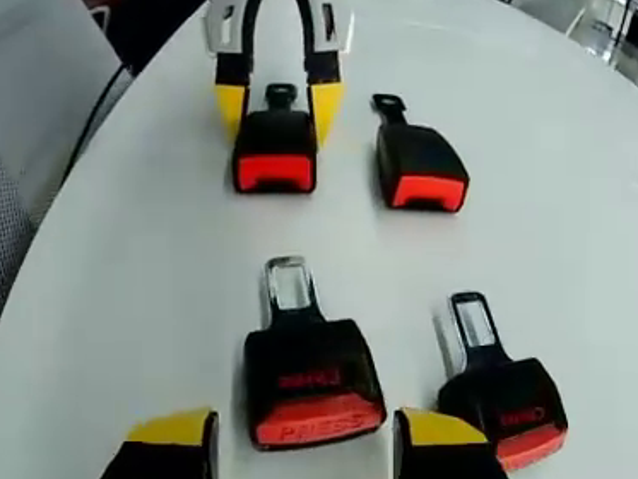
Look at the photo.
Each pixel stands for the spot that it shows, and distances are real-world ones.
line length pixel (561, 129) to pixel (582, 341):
12in
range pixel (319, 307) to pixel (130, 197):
6in
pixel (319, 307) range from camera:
7in
